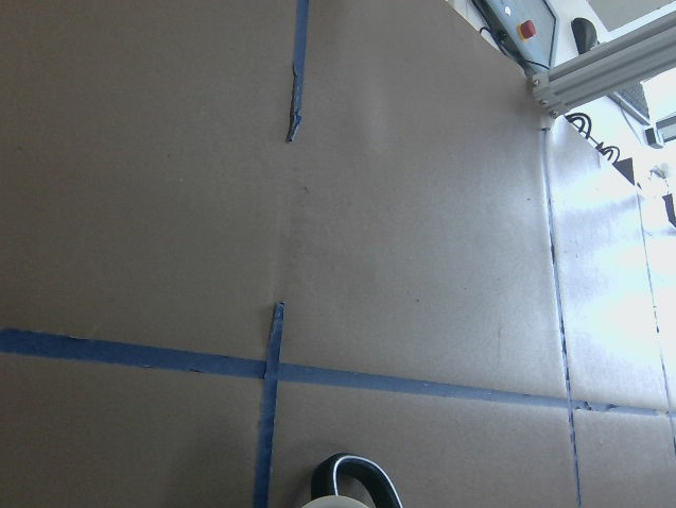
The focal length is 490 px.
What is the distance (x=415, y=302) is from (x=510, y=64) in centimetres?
38.2

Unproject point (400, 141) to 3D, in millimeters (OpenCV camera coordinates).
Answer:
(52, -93, 412)

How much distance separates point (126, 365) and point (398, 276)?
0.209 metres

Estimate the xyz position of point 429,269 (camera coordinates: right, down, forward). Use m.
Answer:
(0.075, 0.013, 0.403)

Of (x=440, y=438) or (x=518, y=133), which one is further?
(x=518, y=133)

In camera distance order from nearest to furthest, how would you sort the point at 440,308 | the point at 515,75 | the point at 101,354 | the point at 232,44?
the point at 101,354
the point at 232,44
the point at 440,308
the point at 515,75

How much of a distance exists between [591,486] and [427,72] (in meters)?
0.465

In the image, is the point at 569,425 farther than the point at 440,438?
Yes

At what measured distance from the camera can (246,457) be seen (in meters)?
0.257

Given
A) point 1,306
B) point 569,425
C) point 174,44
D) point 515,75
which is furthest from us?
point 515,75

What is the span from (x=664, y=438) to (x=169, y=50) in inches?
32.74

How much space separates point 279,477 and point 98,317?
5.09 inches

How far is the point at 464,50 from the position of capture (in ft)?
1.732

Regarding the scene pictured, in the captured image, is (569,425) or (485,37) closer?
(569,425)

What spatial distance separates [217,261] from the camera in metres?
0.269

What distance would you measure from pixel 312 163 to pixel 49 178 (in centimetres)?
16.4

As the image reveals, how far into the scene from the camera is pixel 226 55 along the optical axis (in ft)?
0.996

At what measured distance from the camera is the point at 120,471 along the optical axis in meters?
0.215

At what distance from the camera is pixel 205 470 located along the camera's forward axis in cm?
24.1

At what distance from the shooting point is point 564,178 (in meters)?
0.653

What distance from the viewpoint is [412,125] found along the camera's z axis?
0.429 meters

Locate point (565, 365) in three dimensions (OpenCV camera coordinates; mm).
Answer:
(251, 122, 543)

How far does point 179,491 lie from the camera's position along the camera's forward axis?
0.756 ft
